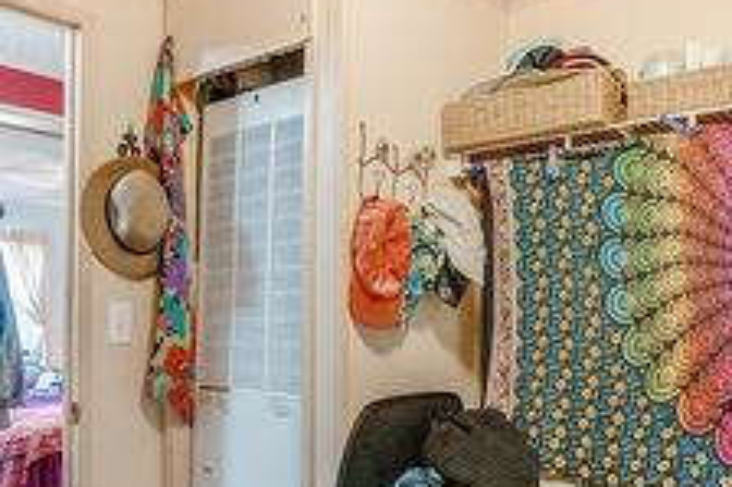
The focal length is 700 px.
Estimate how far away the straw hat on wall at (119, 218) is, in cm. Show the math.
Edges: (125, 155), (126, 280)
Actual size ≈ 33.4 cm
Size in pixels = √((126 - 125)² + (280 - 155)²) = 125 px
Distance from the camera = focal length × actual size / size in pixels = 700 × 33.4 / 125 = 187.0 cm
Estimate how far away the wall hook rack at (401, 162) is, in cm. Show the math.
Edges: (364, 122), (364, 199)
Actual size ≈ 19.5 cm
Size in pixels = 199 - 122 = 77 px
Distance from the camera = focal length × actual size / size in pixels = 700 × 19.5 / 77 = 177.3 cm
